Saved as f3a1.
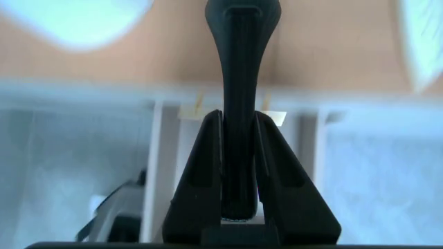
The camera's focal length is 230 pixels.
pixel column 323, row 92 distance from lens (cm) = 18
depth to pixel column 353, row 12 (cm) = 18
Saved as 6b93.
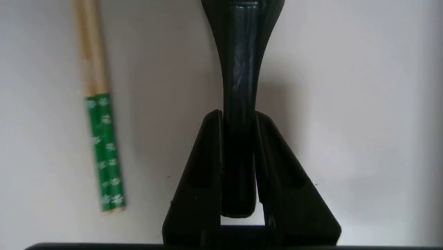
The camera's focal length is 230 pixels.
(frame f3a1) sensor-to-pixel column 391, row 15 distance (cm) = 17
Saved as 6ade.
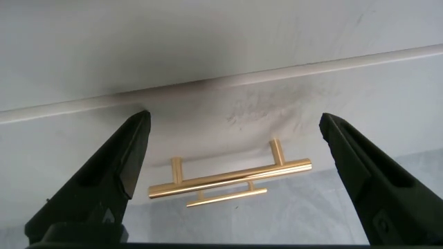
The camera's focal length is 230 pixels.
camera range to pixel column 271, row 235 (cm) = 53
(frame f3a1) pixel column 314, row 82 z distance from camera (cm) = 18
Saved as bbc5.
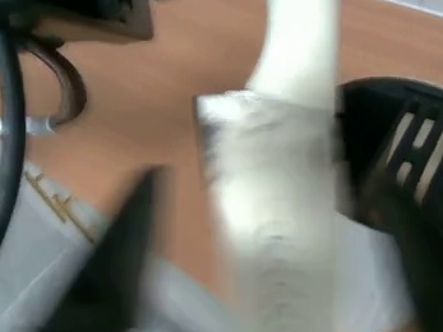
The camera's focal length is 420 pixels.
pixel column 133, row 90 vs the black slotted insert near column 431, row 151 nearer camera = black slotted insert near column 431, row 151
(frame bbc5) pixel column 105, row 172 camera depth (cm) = 56
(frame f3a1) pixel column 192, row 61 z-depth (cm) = 19
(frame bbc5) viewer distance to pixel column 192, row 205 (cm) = 50
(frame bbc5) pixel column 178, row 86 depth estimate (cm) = 67
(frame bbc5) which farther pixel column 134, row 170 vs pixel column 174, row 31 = pixel column 174, row 31
